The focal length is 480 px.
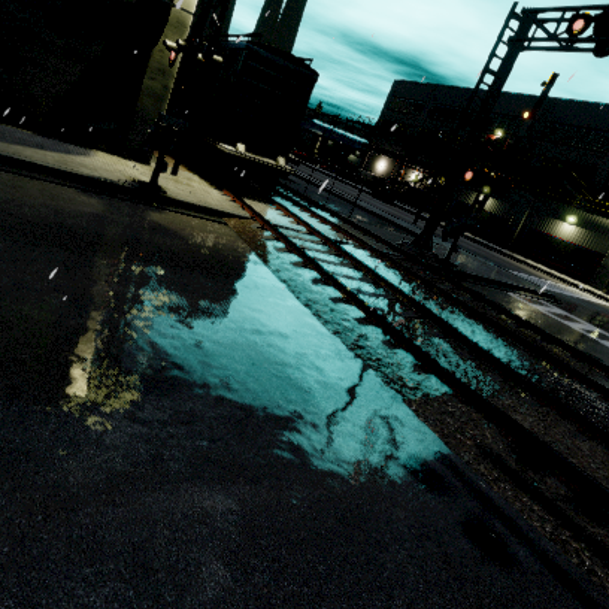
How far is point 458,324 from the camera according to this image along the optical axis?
1182 centimetres

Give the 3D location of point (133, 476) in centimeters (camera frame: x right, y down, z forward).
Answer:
(-133, 132, 368)

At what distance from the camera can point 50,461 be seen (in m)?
3.46

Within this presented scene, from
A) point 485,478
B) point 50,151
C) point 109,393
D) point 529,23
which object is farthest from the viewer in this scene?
point 529,23

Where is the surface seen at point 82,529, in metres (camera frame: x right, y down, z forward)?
(-1.46, 1.47, 3.12)

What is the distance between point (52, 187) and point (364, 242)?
976 cm

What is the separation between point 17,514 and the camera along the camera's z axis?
3.00 meters

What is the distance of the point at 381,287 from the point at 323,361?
5.50 metres

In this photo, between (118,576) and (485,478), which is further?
(485,478)

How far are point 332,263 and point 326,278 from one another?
6.70 ft

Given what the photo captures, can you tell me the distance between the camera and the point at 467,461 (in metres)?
6.07

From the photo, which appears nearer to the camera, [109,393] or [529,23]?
[109,393]

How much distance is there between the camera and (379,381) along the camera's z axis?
7231 mm

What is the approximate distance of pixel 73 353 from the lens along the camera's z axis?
188 inches

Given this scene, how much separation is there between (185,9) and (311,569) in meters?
15.4

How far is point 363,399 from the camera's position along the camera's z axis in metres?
6.49

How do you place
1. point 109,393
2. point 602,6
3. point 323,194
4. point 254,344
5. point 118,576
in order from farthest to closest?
point 323,194 → point 602,6 → point 254,344 → point 109,393 → point 118,576

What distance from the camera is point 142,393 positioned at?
4.66 m

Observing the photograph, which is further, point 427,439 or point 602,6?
point 602,6

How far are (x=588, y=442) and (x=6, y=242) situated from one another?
9.17 metres

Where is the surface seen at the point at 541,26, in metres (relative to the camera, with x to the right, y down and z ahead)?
(7.55, -9.01, 15.63)

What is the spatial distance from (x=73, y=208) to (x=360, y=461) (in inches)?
294

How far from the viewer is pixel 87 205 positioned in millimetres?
9643
